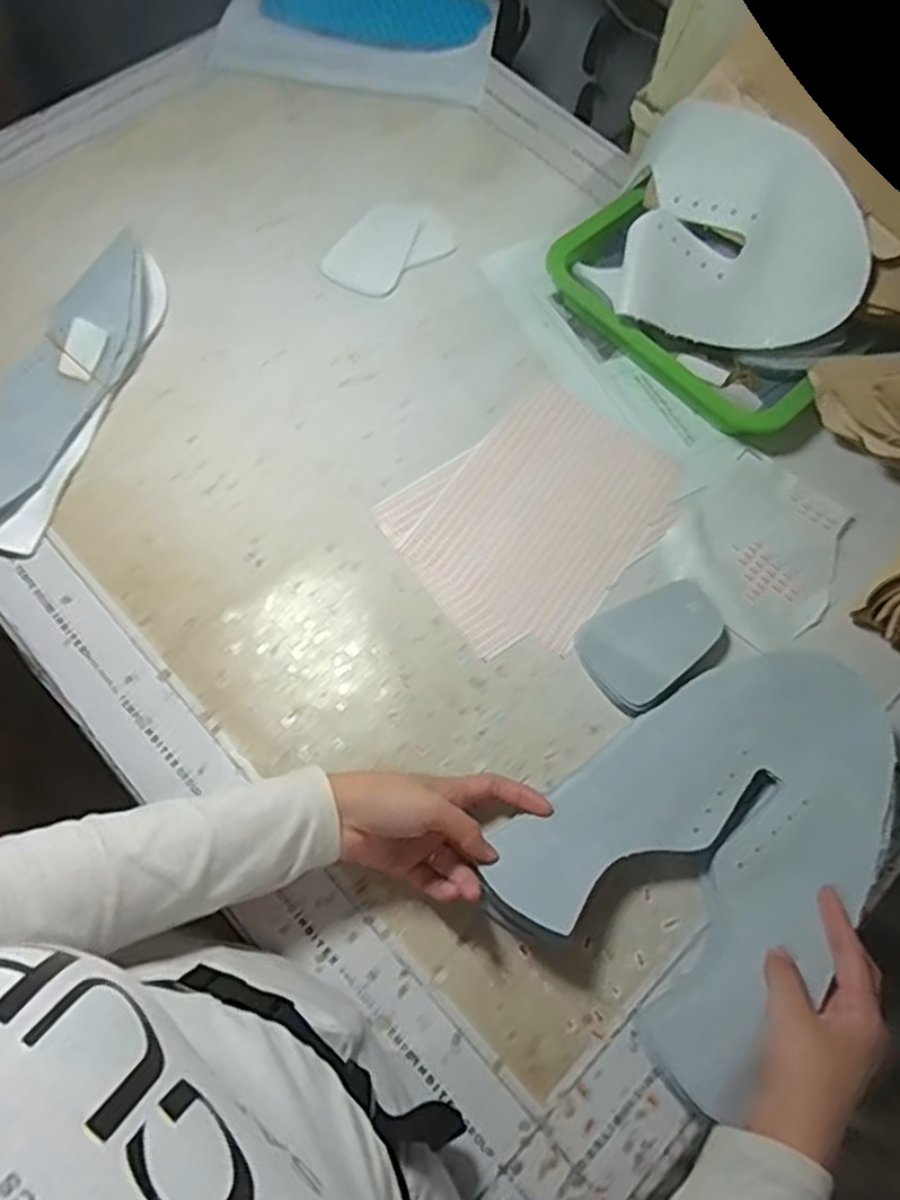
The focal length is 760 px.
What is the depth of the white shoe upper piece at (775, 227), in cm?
60.0
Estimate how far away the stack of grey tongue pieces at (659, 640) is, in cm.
55.5
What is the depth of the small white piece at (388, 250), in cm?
70.4
